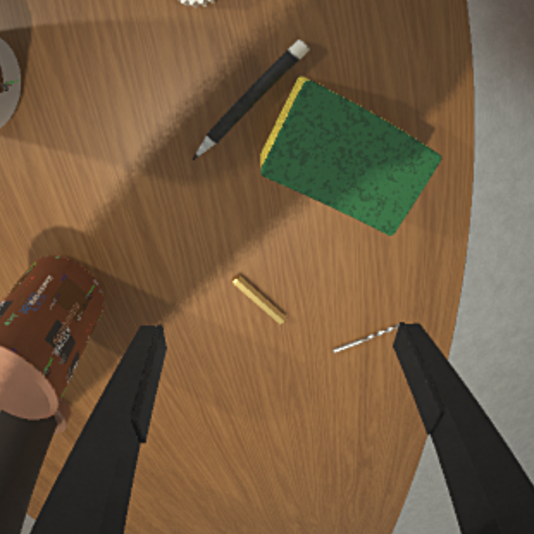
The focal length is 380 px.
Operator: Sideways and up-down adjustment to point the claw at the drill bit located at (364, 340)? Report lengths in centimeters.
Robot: Right: 8.9 cm; down: 14.2 cm.
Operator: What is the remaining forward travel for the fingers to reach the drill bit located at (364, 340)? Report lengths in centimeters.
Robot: 15.3 cm.
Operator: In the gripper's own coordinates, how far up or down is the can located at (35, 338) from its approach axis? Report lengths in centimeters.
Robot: Down: 7.2 cm.
